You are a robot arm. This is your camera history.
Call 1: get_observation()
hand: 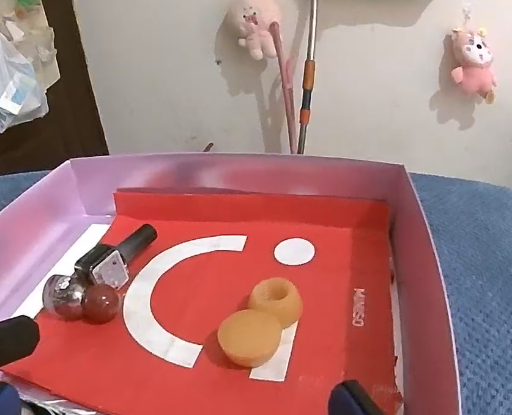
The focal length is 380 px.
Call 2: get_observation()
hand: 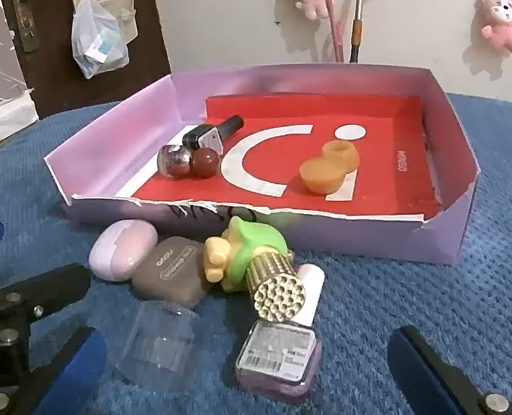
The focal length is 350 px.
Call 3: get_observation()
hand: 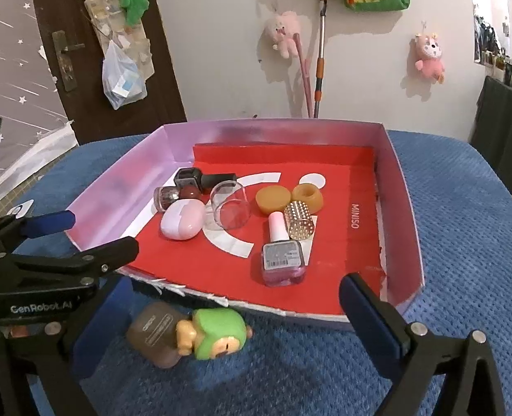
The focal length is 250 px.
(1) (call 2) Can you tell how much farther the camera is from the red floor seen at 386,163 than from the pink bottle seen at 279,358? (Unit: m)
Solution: 0.152
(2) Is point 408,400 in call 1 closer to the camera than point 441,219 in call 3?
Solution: yes
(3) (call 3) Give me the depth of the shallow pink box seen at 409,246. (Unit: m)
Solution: 0.146
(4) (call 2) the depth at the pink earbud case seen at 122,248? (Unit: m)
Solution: 0.219
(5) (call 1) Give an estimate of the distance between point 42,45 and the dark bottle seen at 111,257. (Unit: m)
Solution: 1.126
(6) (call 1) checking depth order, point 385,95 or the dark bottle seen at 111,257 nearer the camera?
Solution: dark bottle seen at 111,257
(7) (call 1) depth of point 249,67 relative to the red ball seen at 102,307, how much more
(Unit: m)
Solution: 1.067
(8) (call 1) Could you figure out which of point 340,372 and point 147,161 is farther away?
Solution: point 147,161
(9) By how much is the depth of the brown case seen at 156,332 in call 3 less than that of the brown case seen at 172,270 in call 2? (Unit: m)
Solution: 0.040
